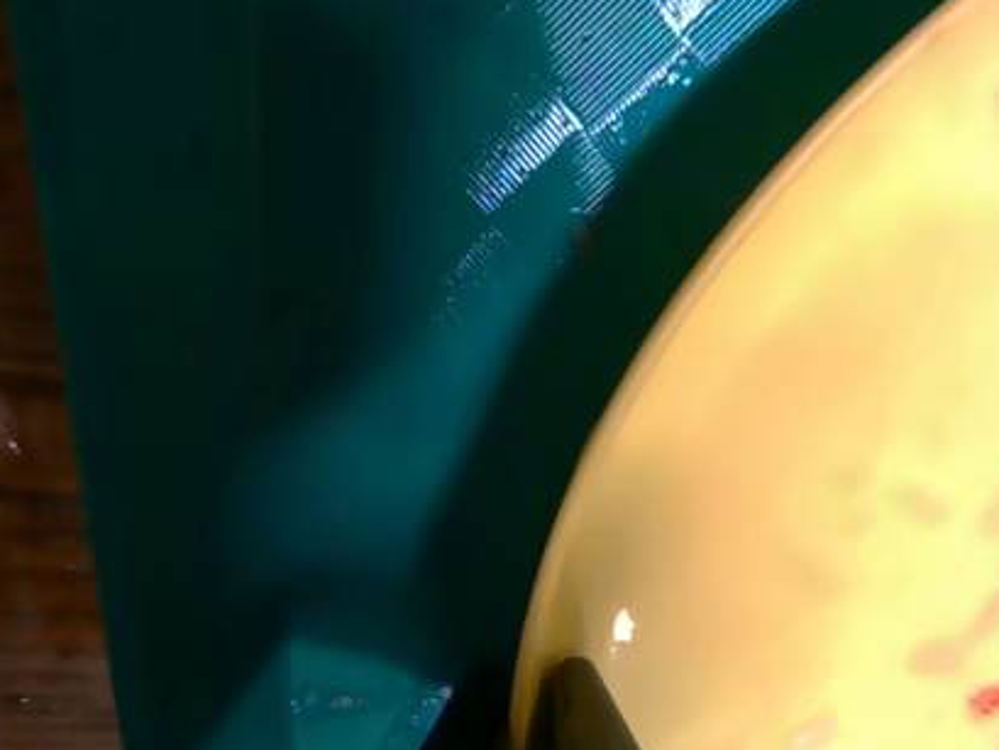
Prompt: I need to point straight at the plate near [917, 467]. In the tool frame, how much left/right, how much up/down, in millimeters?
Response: Right 47 mm, then up 25 mm.

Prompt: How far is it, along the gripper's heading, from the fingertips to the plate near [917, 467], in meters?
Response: 0.012 m.

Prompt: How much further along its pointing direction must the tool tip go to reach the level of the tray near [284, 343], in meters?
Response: 0.006 m.

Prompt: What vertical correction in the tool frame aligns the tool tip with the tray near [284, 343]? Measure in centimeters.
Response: Up 4.3 cm.

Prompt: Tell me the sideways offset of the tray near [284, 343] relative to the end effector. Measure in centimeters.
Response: Left 2.4 cm.

